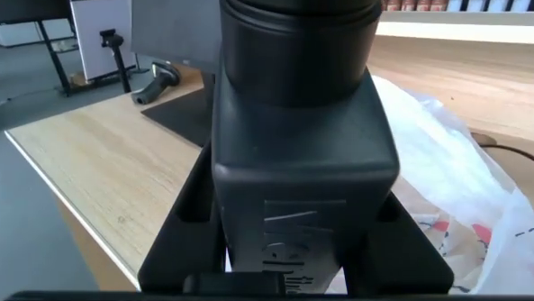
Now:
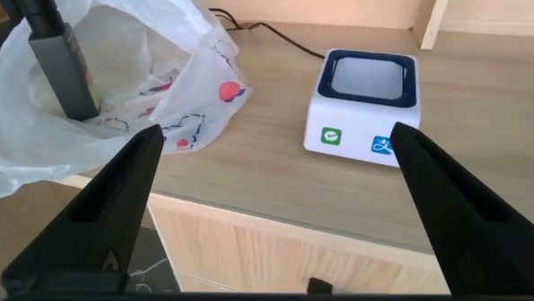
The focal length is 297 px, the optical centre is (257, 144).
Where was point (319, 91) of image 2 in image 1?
out of view
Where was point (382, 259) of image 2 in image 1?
out of view
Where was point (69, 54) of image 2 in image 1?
hidden
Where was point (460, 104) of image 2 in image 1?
out of view
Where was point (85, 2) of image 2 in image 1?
hidden
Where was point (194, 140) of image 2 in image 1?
out of view
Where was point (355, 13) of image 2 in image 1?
out of view
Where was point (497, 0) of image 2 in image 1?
out of view
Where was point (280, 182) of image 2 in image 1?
out of view
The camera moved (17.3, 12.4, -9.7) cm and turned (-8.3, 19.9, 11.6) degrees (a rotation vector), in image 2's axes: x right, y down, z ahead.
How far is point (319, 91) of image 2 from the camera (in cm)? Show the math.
Same point in image 1: out of view, so can't triangulate
Depth by eye ≈ 28.1 cm
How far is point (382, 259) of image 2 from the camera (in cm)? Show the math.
Same point in image 1: out of view, so can't triangulate
Depth by eye ≈ 22.6 cm
